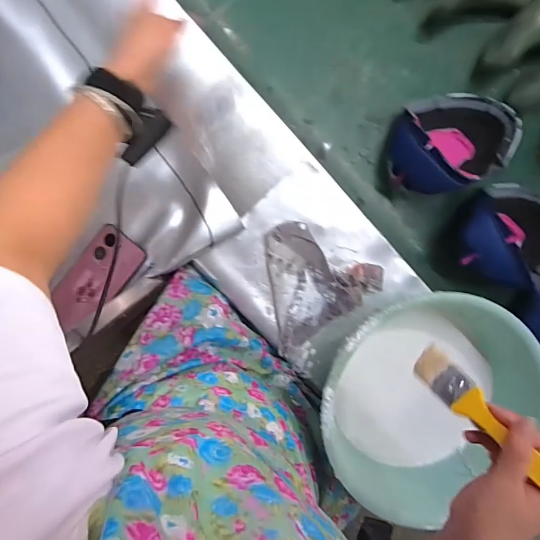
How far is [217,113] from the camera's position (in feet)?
1.796

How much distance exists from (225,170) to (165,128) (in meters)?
0.146

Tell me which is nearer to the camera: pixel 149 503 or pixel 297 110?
pixel 149 503

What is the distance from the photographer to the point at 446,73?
59.9cm

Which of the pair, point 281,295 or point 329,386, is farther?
point 281,295

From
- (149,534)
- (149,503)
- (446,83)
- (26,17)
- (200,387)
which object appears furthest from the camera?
(446,83)

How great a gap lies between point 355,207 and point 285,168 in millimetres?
125

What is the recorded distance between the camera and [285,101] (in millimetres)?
596

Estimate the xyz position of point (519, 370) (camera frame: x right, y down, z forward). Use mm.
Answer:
(342, 138, 519)

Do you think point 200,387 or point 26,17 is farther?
point 26,17

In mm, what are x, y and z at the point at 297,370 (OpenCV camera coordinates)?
(43, 160, 601)

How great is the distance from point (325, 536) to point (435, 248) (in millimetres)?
473

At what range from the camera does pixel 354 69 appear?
589 millimetres

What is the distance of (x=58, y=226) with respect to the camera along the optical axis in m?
0.316

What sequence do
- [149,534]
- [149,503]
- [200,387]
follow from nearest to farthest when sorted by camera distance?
[149,534]
[149,503]
[200,387]

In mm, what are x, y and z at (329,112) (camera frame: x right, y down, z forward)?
(94, -253, 597)

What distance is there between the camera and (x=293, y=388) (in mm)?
593

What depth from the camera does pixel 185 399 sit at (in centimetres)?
44.2

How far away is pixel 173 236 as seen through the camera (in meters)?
0.549

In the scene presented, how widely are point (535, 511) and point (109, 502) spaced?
1.080ft

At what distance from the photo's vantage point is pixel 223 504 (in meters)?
0.224

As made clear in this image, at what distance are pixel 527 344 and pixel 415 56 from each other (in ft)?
1.516

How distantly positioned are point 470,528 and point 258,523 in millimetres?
223
